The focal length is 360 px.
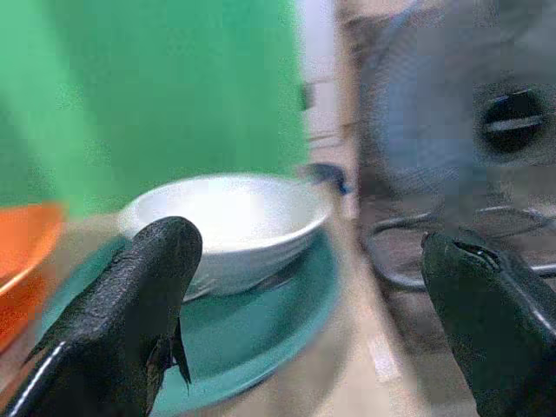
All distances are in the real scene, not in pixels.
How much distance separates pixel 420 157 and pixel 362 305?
17.75 inches

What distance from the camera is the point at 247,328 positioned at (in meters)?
0.239

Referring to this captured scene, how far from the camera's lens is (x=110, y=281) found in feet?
0.215

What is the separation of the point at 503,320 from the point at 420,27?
0.601m

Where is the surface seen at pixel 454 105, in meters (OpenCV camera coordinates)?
(0.278, -0.163, 0.561)

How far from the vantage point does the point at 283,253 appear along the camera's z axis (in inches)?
9.00

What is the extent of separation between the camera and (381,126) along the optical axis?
0.626 meters

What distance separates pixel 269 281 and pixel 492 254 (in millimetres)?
207

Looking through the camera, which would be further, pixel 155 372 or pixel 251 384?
pixel 251 384

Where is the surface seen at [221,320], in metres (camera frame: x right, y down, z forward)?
(-0.041, 0.079, 0.249)

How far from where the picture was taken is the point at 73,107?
39.5cm

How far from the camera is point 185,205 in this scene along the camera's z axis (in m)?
0.306

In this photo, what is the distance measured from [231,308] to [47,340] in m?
0.209

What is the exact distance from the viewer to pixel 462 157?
1.931ft

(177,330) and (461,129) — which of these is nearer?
(177,330)

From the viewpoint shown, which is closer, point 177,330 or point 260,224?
point 177,330

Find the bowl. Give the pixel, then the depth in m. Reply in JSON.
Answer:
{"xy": [223, 223], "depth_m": 0.306}

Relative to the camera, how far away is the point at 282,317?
239 mm
